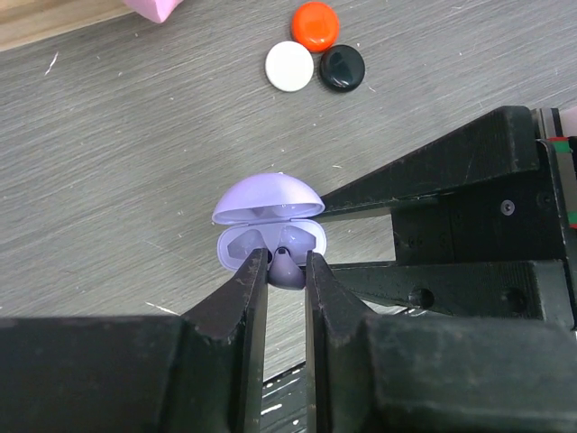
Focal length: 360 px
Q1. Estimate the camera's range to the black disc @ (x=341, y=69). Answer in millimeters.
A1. 363 mm

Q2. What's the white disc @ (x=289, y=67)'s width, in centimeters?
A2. 4.9 cm

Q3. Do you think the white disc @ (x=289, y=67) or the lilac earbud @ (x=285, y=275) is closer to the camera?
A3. the lilac earbud

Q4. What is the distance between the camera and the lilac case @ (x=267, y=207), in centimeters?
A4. 14.8 cm

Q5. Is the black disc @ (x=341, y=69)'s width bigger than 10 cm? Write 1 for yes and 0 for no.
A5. 0

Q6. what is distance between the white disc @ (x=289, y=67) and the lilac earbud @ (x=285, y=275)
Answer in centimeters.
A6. 27.7 cm

